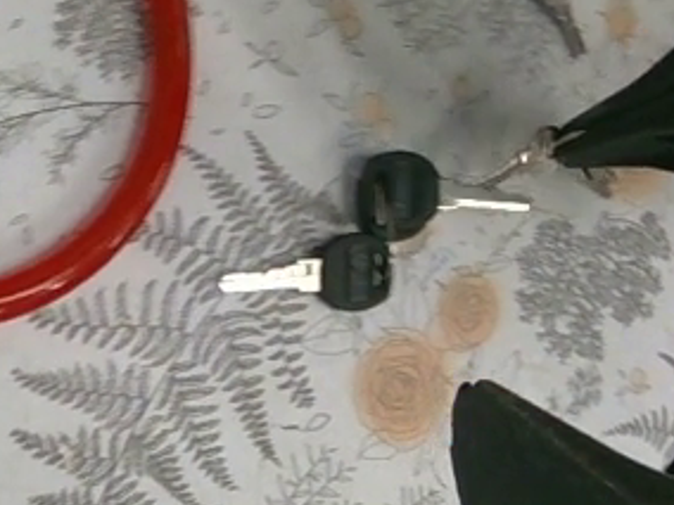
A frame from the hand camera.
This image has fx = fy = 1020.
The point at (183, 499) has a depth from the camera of 31.8cm.
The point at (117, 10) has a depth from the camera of 31.5cm.
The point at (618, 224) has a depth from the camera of 43.0cm.
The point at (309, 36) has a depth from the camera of 35.4cm.
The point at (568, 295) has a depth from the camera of 41.3cm.
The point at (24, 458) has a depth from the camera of 29.0cm.
